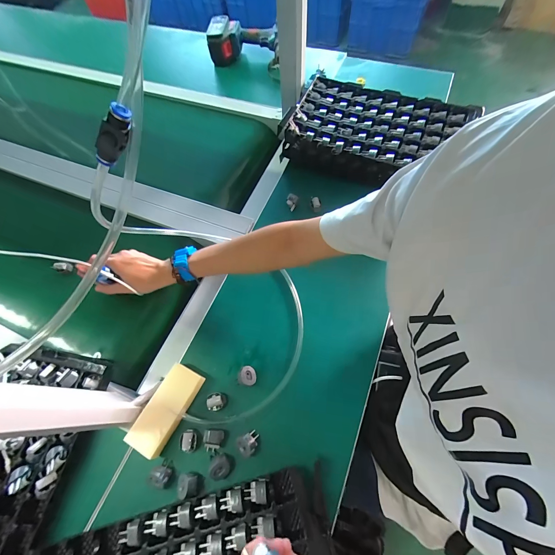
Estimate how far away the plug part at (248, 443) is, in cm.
37.9
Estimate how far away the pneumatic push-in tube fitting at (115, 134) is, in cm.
20.8
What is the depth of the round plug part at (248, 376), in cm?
42.0
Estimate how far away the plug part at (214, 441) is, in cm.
38.6
